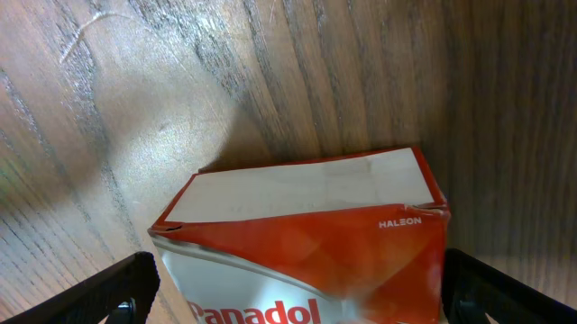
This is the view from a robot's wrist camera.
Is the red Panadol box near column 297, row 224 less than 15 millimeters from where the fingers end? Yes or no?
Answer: No
